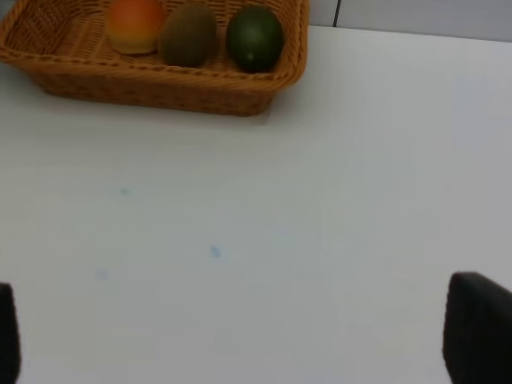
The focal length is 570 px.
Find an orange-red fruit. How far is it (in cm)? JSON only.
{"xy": [134, 19], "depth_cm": 60.3}
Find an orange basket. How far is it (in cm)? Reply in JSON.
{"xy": [51, 35], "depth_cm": 62.8}
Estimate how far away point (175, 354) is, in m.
0.403
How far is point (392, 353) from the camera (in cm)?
40.9
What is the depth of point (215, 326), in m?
0.418
